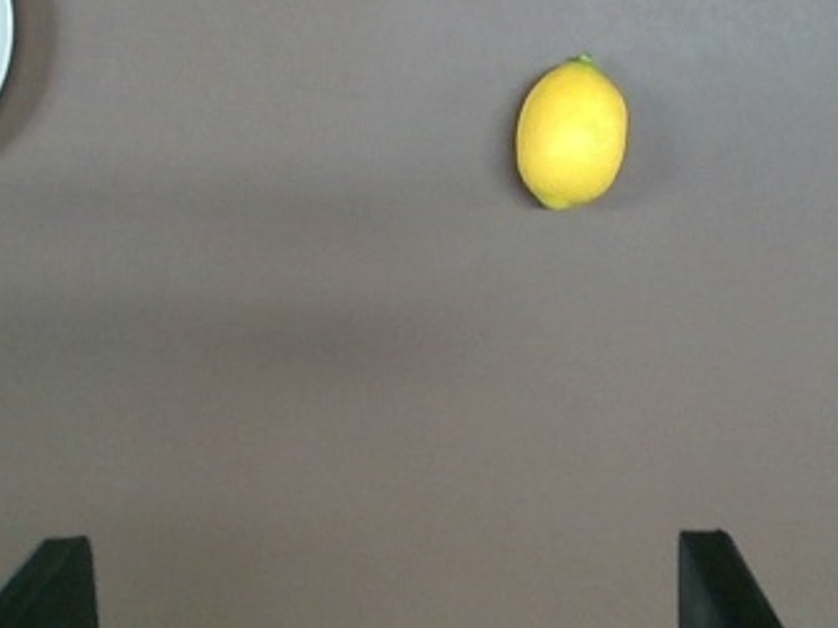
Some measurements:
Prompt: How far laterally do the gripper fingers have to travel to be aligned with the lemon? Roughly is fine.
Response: right 0.08 m

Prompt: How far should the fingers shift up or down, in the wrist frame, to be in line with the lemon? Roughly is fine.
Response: up 0.05 m

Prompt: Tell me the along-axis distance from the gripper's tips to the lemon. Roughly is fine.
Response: 0.41 m

